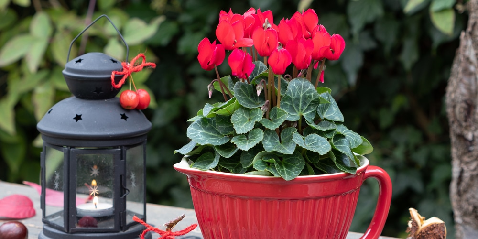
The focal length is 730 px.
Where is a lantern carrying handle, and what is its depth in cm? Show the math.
Pixel: (90, 25)
Endpoints: (71, 41), (121, 34)
Size in the image = √((121 − 71)² + (41 − 34)²) = 50 px
Physical size ≈ 5.2 cm
Depth = focal length × physical size ÷ size in the image = 730 × 5.2 ÷ 50 = 75.9 cm
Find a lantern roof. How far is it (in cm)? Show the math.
Pixel: (93, 124)
Endpoints: (38, 123), (150, 125)
Size in the image = √((150 − 38)² + (125 − 123)²) = 112 px
Physical size ≈ 11.2 cm
Depth = focal length × physical size ÷ size in the image = 730 × 11.2 ÷ 112 = 73.0 cm
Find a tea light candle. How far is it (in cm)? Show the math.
Pixel: (94, 209)
Endpoints: (76, 209), (114, 209)
Size in the image = 114 − 76 = 38 px
Physical size ≈ 3.9 cm
Depth = focal length × physical size ÷ size in the image = 730 × 3.9 ÷ 38 = 74.9 cm
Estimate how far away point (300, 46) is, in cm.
64.0
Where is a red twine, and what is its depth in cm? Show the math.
Pixel: (130, 69)
Endpoints: (111, 81), (146, 59)
Size in the image = √((146 − 111)² + (81 − 59)²) = 41 px
Physical size ≈ 4.2 cm
Depth = focal length × physical size ÷ size in the image = 730 × 4.2 ÷ 41 = 74.8 cm
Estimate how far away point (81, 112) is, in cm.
72.7
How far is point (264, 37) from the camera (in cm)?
64.0
